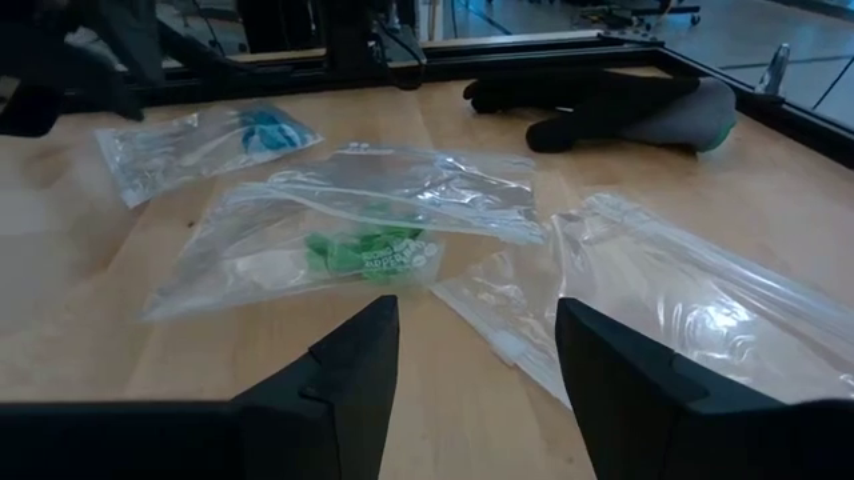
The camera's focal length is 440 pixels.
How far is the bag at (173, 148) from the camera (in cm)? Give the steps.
Physical size ≈ 15.2 cm
Opposite edges: (111, 169), (283, 112)
Size in the image = √((283 - 111)² + (169 - 112)²) = 181 px
Distance from the camera = focal length × physical size / size in the image = 440 × 15.2 / 181 = 37.0 cm
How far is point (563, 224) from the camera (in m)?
0.28
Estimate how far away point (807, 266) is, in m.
0.24
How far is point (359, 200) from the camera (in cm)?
30.1
